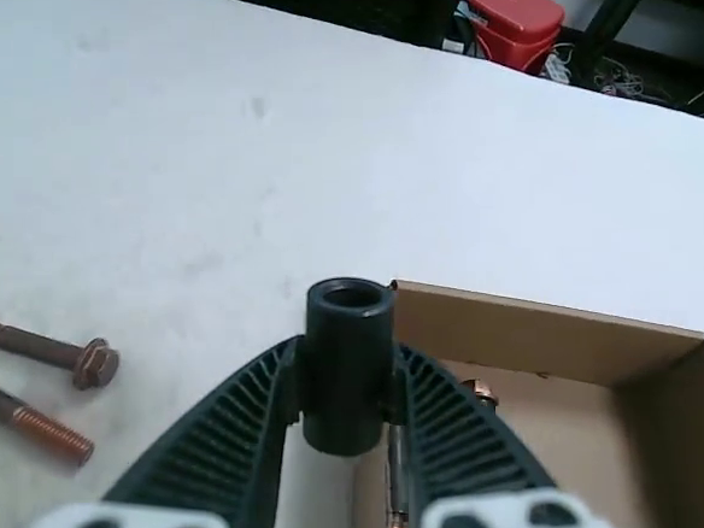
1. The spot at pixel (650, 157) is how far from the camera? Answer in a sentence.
From the lens, the spot at pixel (650, 157) is about 46.9 centimetres away.
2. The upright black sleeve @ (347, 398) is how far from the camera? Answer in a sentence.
From the lens, the upright black sleeve @ (347, 398) is about 13.0 centimetres away.
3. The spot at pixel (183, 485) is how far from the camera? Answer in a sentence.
From the lens, the spot at pixel (183, 485) is about 8.6 centimetres away.
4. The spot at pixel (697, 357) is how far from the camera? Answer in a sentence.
From the lens, the spot at pixel (697, 357) is about 26.7 centimetres away.
